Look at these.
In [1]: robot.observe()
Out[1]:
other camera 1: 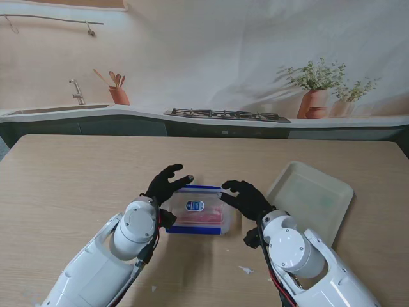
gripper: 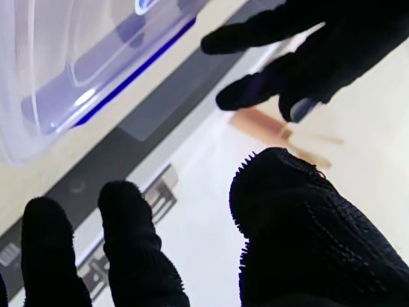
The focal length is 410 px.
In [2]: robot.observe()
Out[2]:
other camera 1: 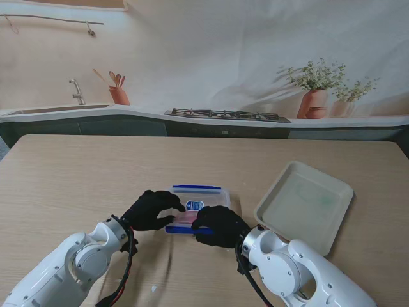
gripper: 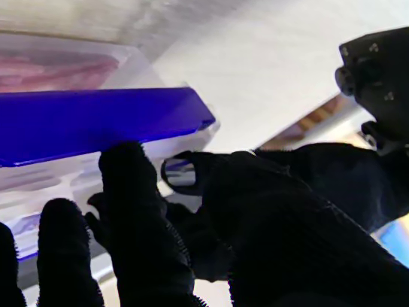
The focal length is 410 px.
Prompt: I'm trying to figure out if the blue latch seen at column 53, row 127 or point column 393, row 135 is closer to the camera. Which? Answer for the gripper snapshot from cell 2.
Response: The blue latch seen at column 53, row 127.

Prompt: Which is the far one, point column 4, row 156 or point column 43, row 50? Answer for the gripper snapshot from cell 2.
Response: Point column 43, row 50.

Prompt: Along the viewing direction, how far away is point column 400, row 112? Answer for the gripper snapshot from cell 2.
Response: ~25.8 cm.

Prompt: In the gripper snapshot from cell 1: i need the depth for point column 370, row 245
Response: ~7.5 cm.

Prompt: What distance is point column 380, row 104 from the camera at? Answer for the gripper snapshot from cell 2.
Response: ~26.3 cm.

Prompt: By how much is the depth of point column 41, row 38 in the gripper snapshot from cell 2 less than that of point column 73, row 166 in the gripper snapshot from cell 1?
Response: 34.8 cm.

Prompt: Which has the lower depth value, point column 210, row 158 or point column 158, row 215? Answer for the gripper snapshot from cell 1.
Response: Point column 158, row 215.

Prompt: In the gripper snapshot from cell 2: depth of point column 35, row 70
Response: ~19.9 cm.

